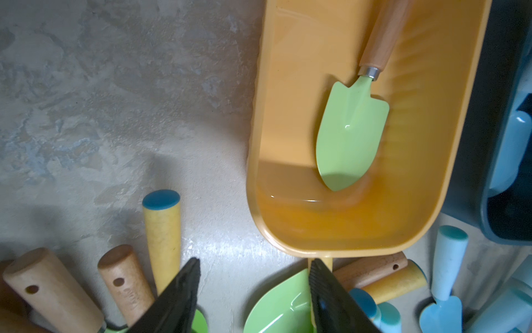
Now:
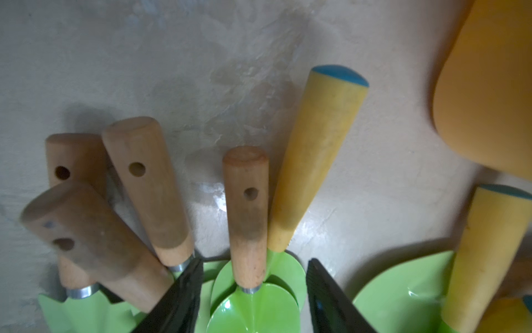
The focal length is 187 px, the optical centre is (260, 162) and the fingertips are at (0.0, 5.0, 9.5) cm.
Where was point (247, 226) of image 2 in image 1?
[124, 302]
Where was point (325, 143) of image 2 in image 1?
[159, 239]
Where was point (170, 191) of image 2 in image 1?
[64, 292]
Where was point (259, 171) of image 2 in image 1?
[120, 267]
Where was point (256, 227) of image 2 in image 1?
[132, 300]
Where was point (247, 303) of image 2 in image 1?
out of view
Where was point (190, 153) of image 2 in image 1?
[90, 253]
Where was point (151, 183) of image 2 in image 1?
[45, 294]
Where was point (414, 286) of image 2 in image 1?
[293, 301]
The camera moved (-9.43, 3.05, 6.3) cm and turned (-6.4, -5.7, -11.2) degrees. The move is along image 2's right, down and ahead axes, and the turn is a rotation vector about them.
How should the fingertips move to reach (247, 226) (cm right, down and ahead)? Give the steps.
Match in image 1: (124, 302)
Lens distortion: small
With the camera's turn undone = (124, 302) rotated by (6.4, 5.7, 11.2) degrees = (139, 241)
Shift in x = 139 - 247 = -108 px
Pixels from centre = 139 - 260 = -121 px
Depth = (focal length * move right - pixels from centre * move ahead) / shift = (187 * (-9.43) - (-121) * 6.3) / (-108) = (-1763.41 - (-762.3)) / (-108) = -1001.11 / (-108) = 9.3 cm
Right of the camera ~ -0.7 cm
Down from the camera ~ 2.9 cm
Offset = (right, down, depth) - fingertips = (-0.7, 2.9, 9.3) - (0.0, 5.0, 9.5) = (-0.7, -2.1, -0.2) cm
Between the fingers? no
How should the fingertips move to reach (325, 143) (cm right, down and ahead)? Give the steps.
Match in image 1: (159, 239)
Lens distortion: small
With the camera's turn undone = (159, 239) rotated by (6.4, 5.7, 11.2) degrees = (175, 195)
Shift in x = 175 - 325 = -150 px
Pixels from centre = 175 - 260 = -85 px
Depth = (focal length * move right - pixels from centre * move ahead) / shift = (187 * (-9.43) - (-85) * 6.3) / (-150) = (-1763.41 - (-535.5)) / (-150) = -1227.91 / (-150) = 8.2 cm
Right of the camera = (x - centre x) * depth / focal length = (325 - 260) * 8.2 / 187 = 2.9 cm
Down from the camera = (y - centre y) * depth / focal length = (143 - 162) * 8.2 / 187 = -0.8 cm
Offset = (right, down, depth) - fingertips = (2.9, -0.8, 8.2) - (0.0, 5.0, 9.5) = (2.9, -5.8, -1.3) cm
Between the fingers? no
